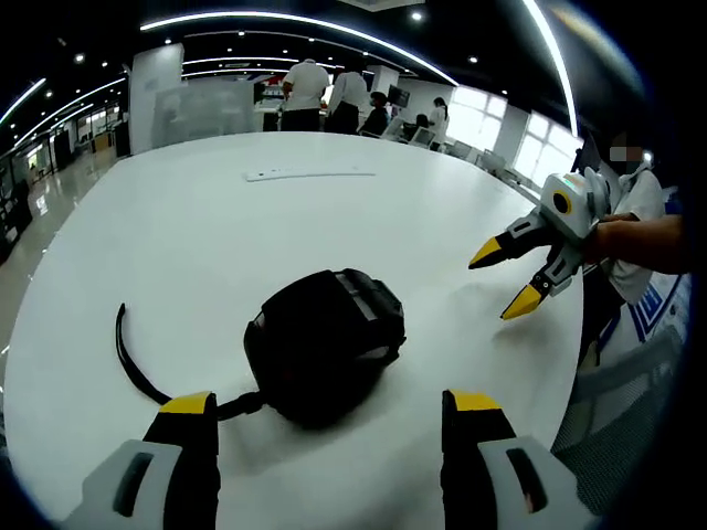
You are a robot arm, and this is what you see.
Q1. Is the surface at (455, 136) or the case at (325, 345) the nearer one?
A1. Going with the case at (325, 345).

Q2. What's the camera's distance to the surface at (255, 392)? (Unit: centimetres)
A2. 13.9 cm, roughly.

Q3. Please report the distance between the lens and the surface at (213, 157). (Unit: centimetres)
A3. The surface at (213, 157) sits about 48.6 cm away.

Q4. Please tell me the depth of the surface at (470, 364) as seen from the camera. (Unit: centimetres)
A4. Estimated at 18.3 cm.

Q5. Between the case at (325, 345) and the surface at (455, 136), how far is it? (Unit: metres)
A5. My estimate is 6.548 m.

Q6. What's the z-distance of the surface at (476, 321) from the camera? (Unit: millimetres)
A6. Maybe 223 mm.

